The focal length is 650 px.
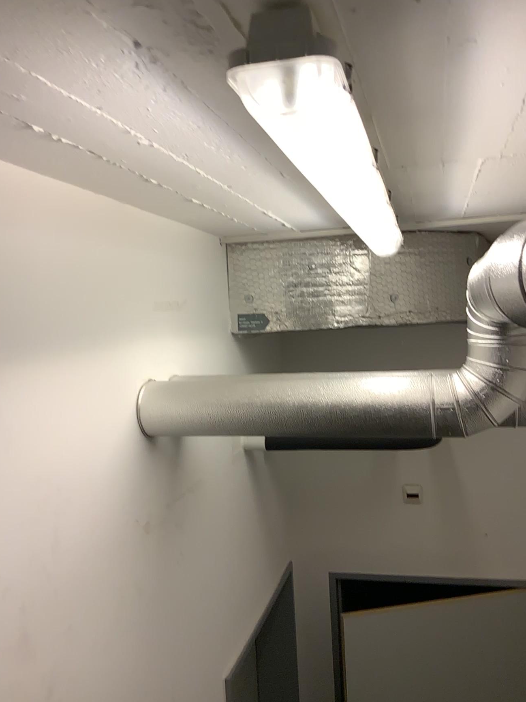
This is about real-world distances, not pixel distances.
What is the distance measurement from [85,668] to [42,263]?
0.83 metres

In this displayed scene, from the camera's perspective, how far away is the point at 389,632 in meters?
2.84

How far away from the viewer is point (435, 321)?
296cm

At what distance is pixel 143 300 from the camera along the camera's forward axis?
1701 millimetres

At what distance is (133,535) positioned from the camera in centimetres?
160

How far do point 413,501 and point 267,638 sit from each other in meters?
0.95

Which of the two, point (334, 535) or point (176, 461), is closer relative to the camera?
point (176, 461)

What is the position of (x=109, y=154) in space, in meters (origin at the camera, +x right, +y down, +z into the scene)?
(-0.27, -0.34, 1.13)

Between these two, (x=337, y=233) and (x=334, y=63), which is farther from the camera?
(x=337, y=233)

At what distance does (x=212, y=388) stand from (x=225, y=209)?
50cm

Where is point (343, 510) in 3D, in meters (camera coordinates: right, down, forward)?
(0.39, 0.77, 3.16)

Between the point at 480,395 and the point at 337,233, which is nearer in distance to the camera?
the point at 480,395

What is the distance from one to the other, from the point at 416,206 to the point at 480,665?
7.19 feet

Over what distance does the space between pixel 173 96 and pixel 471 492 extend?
263cm

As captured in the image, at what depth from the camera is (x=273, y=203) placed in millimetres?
1697

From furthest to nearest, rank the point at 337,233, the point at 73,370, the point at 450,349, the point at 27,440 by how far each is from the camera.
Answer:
the point at 450,349, the point at 337,233, the point at 73,370, the point at 27,440

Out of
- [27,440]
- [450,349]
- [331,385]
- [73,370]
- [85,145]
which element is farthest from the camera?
[450,349]

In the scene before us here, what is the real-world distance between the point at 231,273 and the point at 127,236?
785 millimetres

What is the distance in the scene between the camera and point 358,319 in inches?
91.1

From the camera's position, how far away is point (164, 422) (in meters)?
1.61

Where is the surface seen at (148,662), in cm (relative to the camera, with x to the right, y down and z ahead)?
(-28, 77, 164)

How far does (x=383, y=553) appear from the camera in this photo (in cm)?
314

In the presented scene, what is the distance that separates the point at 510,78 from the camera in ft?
2.70
